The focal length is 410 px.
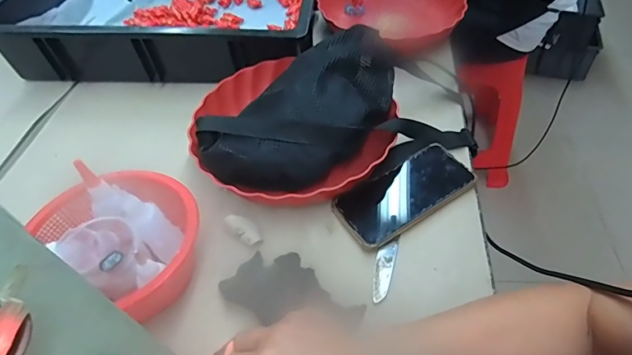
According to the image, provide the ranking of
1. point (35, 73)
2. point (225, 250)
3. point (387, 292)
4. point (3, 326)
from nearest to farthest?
point (3, 326), point (387, 292), point (225, 250), point (35, 73)

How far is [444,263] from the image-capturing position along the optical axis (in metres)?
0.412

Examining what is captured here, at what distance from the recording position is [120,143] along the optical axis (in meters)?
0.615

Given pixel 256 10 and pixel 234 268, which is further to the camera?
pixel 256 10

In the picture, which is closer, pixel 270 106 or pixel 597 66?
pixel 270 106

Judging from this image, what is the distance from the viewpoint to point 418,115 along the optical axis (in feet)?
1.906

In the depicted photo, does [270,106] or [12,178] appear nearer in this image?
[270,106]

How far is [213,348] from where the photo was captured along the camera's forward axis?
0.383m

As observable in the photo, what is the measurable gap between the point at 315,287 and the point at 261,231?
88 mm

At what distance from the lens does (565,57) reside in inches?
58.12

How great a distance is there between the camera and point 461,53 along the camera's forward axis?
39.07 inches

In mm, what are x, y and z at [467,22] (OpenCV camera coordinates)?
(351, -354, 903)

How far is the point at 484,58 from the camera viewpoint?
0.989m

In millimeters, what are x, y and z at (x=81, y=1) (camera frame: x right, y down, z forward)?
(-384, -295, 755)

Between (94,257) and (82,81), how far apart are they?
35.7 cm

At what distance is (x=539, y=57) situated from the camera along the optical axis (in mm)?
1478

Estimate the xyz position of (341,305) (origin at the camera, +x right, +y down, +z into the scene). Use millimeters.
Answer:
(26, 120, 388)

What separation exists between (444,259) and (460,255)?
0.062 feet

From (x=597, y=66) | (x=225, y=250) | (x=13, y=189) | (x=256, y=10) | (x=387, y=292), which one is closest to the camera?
(x=387, y=292)

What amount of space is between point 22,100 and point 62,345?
561mm

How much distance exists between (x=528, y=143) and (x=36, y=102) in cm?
134.6

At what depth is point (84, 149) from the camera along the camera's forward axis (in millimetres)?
595

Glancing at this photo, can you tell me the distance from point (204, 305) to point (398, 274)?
188 mm
